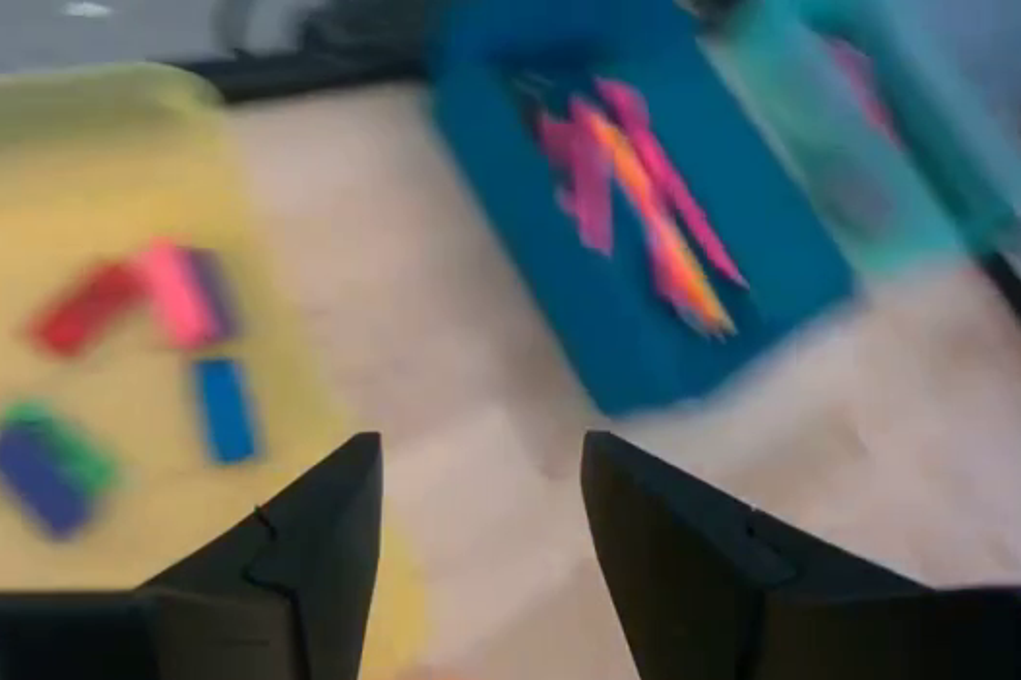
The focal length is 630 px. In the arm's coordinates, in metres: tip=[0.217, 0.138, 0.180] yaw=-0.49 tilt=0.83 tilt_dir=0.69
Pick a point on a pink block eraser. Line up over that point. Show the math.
Pink block eraser: pixel (185, 318)
Going straight down, the gripper lands at: (285, 558)
Offset right in the picture ≈ -0.057 m
Offset up in the picture ≈ 0.100 m
Picture right, in the arm's axes = (cos(yaw), sin(yaw)) = (cos(-0.49), sin(-0.49)) = (0.882, -0.471)
Picture up, in the arm's axes = (-sin(yaw), cos(yaw)) = (0.471, 0.882)
Move = offset right · picture right + offset up · picture up = -0.057 · (0.882, -0.471) + 0.100 · (0.471, 0.882) = (-0.003, 0.115) m
Goal = tip + move = (0.217, 0.138) + (-0.003, 0.115) = (0.214, 0.253) m
Length of the move = √((-0.003)² + 0.115²) = 0.115 m
Lined up to begin with (within 0.02 m)? 0.115 ≥ 0.02, so no
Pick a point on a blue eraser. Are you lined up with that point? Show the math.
Blue eraser: pixel (219, 376)
Going straight down, the gripper lands at: (285, 558)
Offset right in the picture ≈ -0.038 m
Offset up in the picture ≈ 0.077 m
Picture right, in the arm's axes = (cos(yaw), sin(yaw)) = (cos(-0.49), sin(-0.49)) = (0.882, -0.471)
Picture up, in the arm's axes = (-sin(yaw), cos(yaw)) = (0.471, 0.882)
Move = offset right · picture right + offset up · picture up = -0.038 · (0.882, -0.471) + 0.077 · (0.471, 0.882) = (0.003, 0.086) m
Goal = tip + move = (0.217, 0.138) + (0.003, 0.086) = (0.220, 0.224) m
Length of the move = √(0.003² + 0.086²) = 0.086 m
Lined up (within 0.02 m)? 0.086 ≥ 0.02, so no
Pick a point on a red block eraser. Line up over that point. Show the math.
Red block eraser: pixel (68, 326)
Going straight down, the gripper lands at: (285, 558)
Offset right in the picture ≈ -0.103 m
Offset up in the picture ≈ 0.090 m
Picture right, in the arm's axes = (cos(yaw), sin(yaw)) = (cos(-0.49), sin(-0.49)) = (0.882, -0.471)
Picture up, in the arm's axes = (-sin(yaw), cos(yaw)) = (0.471, 0.882)
Move = offset right · picture right + offset up · picture up = -0.103 · (0.882, -0.471) + 0.090 · (0.471, 0.882) = (-0.048, 0.128) m
Goal = tip + move = (0.217, 0.138) + (-0.048, 0.128) = (0.169, 0.266) m
Length of the move = √((-0.048)² + 0.128²) = 0.137 m
Lined up to begin with (within 0.02 m)? 0.137 ≥ 0.02, so no
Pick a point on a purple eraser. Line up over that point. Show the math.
Purple eraser: pixel (206, 268)
Going straight down, the gripper lands at: (285, 558)
Offset right in the picture ≈ -0.051 m
Offset up in the picture ≈ 0.132 m
Picture right, in the arm's axes = (cos(yaw), sin(yaw)) = (cos(-0.49), sin(-0.49)) = (0.882, -0.471)
Picture up, in the arm's axes = (-sin(yaw), cos(yaw)) = (0.471, 0.882)
Move = offset right · picture right + offset up · picture up = -0.051 · (0.882, -0.471) + 0.132 · (0.471, 0.882) = (0.017, 0.140) m
Goal = tip + move = (0.217, 0.138) + (0.017, 0.140) = (0.234, 0.278) m
Length of the move = √(0.017² + 0.140²) = 0.141 m
Lined up to begin with (within 0.02 m)? 0.141 ≥ 0.02, so no
